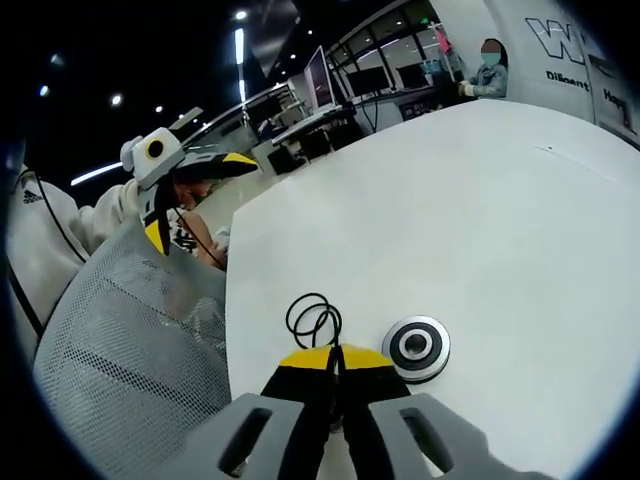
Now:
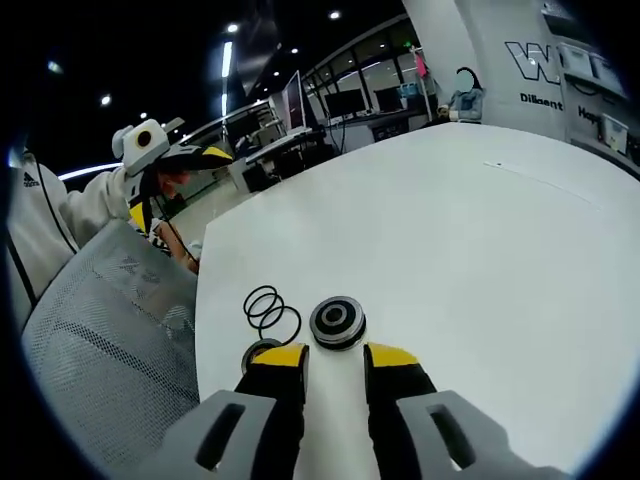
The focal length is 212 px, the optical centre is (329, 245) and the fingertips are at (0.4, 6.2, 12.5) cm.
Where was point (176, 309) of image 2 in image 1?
[203, 301]
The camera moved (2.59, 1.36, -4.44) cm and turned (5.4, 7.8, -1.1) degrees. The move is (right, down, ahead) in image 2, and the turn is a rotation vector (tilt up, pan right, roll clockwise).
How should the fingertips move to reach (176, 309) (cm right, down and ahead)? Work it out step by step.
Same point in image 1: (203, 301)
Lens distortion: too large to triangulate
Depth: about 23.4 cm
Right of the camera: about -21.8 cm
Down from the camera: about 9.1 cm
Offset = (right, down, depth) - fingertips = (-21.8, 9.1, 23.4) - (0.4, 6.2, 12.5) = (-22.2, 2.9, 10.9) cm
If I closed now, would that point be between the fingertips? no
